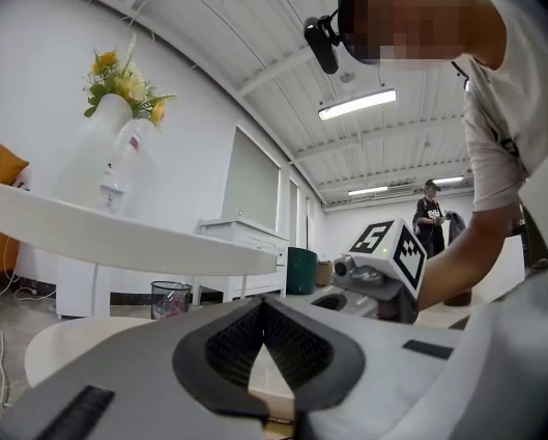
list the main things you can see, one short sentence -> A black gripper, flowers in a white vase, a white table, a mesh bin, a white cabinet with drawers, a cube with black and white markers, and two people.
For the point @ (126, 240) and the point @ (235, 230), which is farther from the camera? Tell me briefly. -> The point @ (235, 230) is the more distant one.
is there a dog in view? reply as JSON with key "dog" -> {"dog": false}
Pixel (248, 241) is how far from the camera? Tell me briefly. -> 138 cm from the camera.
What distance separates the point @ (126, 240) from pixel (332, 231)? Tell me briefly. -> approx 595 cm
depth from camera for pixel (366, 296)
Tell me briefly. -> It's roughly 14 cm from the lens.
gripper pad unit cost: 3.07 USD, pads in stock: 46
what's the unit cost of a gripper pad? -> 3.07 USD each
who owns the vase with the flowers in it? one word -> Unknown
